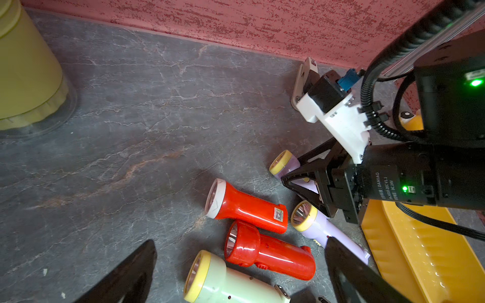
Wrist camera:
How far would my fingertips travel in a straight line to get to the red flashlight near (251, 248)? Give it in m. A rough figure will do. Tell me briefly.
Looks like 0.12m.
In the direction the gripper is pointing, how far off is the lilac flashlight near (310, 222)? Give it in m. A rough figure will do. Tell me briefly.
The lilac flashlight near (310, 222) is 0.11m ahead.
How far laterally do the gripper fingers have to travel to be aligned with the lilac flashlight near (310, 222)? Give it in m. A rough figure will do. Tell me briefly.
0.10m right, more or less.
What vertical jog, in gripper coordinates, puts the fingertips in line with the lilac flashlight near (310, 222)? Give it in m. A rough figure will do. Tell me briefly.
The gripper should go 0.10m down.
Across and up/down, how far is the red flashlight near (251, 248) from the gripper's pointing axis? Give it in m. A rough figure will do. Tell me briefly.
Move 0.01m right and 0.10m down.
